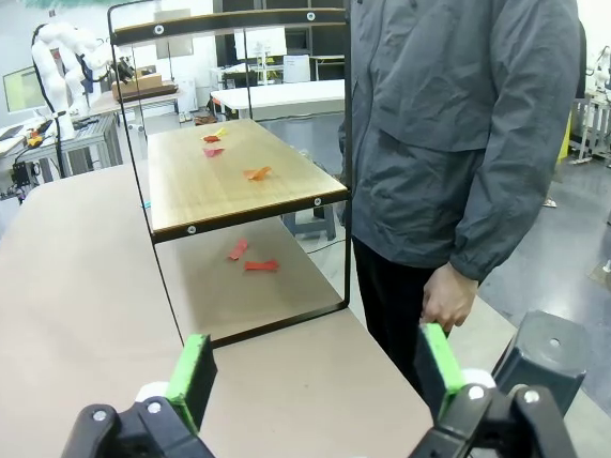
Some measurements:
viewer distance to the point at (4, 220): 197 centimetres
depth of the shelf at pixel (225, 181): 43 centimetres
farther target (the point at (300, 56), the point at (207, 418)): the point at (300, 56)
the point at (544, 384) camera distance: 84 centimetres
